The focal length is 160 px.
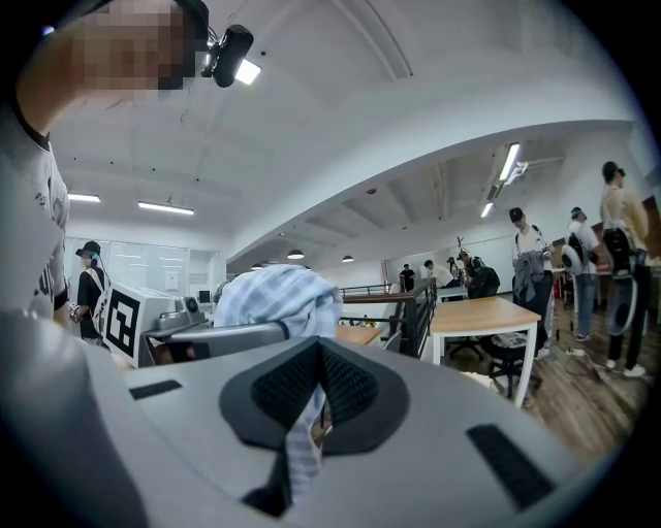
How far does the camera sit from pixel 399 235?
604.6 centimetres

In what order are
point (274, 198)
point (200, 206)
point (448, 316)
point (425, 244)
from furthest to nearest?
1. point (425, 244)
2. point (200, 206)
3. point (274, 198)
4. point (448, 316)

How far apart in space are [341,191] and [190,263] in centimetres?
399.6

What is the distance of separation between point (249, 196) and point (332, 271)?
5.29m

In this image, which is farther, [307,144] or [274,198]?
[274,198]

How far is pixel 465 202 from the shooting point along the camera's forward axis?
3.87 meters

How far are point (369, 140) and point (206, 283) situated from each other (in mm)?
4600

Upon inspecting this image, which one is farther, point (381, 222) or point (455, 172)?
point (381, 222)

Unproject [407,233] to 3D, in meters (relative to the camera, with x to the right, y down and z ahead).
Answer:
(3.335, -1.200, 5.854)

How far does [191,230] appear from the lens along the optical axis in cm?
321.5

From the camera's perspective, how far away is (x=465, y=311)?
42.66 inches

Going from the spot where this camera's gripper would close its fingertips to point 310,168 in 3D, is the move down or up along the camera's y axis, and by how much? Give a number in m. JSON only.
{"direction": "up", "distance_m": 1.347}

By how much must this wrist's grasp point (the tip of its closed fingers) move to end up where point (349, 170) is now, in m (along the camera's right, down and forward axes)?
(0.267, -1.040, 1.406)

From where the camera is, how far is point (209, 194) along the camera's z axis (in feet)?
9.99

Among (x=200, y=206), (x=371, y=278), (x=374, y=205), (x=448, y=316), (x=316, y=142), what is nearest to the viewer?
(x=448, y=316)

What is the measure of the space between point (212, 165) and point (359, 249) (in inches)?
239.21

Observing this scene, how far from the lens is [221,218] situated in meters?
3.81

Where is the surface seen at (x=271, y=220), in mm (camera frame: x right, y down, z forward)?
(-897, -714, 2470)

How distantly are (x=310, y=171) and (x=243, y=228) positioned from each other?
2.21 metres

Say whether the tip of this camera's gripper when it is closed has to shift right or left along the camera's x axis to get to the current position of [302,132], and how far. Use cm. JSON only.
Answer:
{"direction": "left", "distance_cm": 35.5}

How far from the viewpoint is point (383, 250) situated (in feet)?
20.97

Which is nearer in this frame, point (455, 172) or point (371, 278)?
point (455, 172)

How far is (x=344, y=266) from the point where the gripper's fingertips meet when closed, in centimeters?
728.6

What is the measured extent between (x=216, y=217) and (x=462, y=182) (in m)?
6.59

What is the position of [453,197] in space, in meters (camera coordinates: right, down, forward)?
(3.849, -1.968, 3.692)

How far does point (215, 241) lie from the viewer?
365.7 centimetres

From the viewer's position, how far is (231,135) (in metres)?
1.84
